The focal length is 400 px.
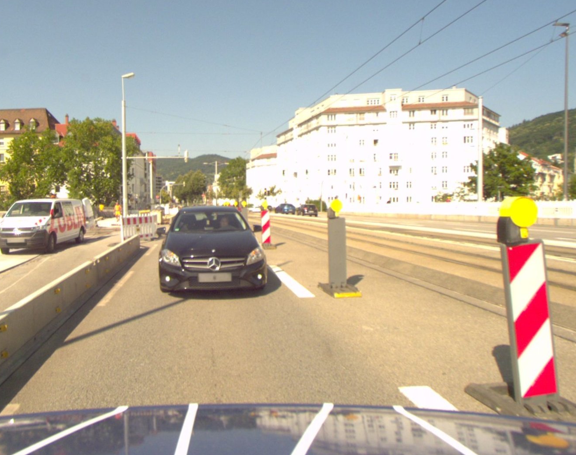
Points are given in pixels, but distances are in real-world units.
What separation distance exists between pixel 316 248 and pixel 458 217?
78.3 feet

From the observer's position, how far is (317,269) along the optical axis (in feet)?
31.7

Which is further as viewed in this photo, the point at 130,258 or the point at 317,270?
the point at 130,258

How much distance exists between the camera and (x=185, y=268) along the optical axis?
5.85m

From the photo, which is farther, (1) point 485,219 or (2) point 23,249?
(1) point 485,219

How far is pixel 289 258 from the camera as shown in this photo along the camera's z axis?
447 inches

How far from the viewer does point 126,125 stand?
29.6m

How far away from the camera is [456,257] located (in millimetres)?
10863

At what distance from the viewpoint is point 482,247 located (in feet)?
43.0

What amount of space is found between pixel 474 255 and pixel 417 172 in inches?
3034

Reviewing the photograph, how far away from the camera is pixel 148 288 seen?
7.34 metres

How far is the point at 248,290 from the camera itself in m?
6.09

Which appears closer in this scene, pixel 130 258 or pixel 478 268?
pixel 478 268

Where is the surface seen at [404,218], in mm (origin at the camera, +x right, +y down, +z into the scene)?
(10153, -898, 40934)

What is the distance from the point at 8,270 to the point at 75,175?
5170 cm

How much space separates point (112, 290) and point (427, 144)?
3313 inches

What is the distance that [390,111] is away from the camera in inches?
3290

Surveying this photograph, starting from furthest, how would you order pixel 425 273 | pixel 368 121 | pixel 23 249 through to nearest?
pixel 368 121 > pixel 23 249 > pixel 425 273

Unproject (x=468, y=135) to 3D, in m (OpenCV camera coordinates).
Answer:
(32.48, -17.62, 84.69)

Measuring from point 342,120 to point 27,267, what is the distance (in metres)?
78.3

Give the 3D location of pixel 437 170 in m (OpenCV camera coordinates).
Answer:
(27.21, -11.30, 85.38)

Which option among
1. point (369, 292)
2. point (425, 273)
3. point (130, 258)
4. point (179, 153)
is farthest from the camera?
point (179, 153)

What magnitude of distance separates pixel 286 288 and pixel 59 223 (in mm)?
10179
